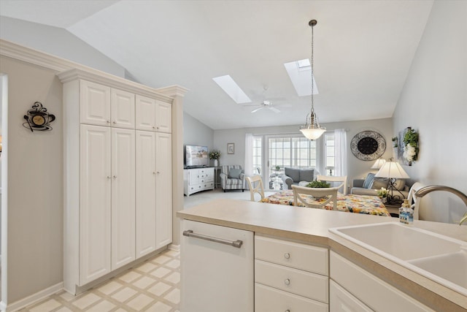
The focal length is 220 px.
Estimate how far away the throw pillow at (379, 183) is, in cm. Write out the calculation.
Opposite edges: (372, 183), (388, 183)
True size ≈ 32.8 cm
Size in pixels = 388 - 372 = 16 px
Depth = focal length × true size / size in pixels = 220 × 32.8 / 16 = 451.0 cm
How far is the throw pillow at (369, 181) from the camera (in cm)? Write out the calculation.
Opposite edges: (371, 172), (366, 188)
True size ≈ 41.4 cm
Size in pixels = √((371 - 366)² + (188 - 172)²) = 17 px
Depth = focal length × true size / size in pixels = 220 × 41.4 / 17 = 535.8 cm
